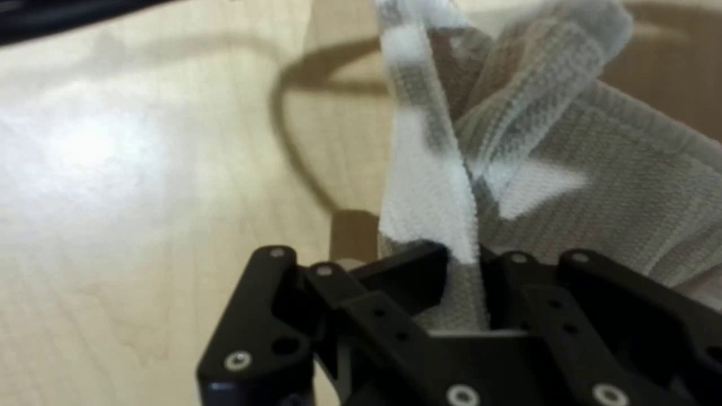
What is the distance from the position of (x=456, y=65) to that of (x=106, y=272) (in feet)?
0.56

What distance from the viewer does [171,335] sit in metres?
0.18

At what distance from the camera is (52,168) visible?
6.49 inches

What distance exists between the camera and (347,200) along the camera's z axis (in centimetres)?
18.1

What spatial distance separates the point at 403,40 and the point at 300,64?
1.67 inches

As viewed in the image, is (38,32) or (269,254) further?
(38,32)

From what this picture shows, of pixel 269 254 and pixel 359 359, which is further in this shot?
pixel 269 254

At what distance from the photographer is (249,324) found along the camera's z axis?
3.83 inches

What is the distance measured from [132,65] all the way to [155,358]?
0.12m

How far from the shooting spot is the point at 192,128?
0.17 meters

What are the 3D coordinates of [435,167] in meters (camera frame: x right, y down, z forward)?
(0.025, -0.013, 0.142)

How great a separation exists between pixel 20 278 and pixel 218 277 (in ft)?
0.26

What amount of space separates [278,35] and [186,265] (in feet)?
0.34

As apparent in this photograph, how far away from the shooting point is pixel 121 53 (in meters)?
0.16

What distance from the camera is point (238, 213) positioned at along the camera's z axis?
0.18 metres

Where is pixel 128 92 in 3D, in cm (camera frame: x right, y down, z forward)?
(-9.2, -4.4, 16.3)

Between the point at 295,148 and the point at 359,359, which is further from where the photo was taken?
the point at 295,148

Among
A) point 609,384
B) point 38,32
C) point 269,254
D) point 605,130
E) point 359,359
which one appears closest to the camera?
point 609,384

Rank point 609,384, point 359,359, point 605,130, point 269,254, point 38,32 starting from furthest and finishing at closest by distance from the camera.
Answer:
1. point 605,130
2. point 38,32
3. point 269,254
4. point 359,359
5. point 609,384

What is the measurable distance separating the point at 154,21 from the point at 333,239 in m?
0.11

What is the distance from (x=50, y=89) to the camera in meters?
0.16

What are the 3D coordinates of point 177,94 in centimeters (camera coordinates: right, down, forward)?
(-7.4, -4.4, 16.5)

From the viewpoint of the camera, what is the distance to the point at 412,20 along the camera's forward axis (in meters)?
0.15
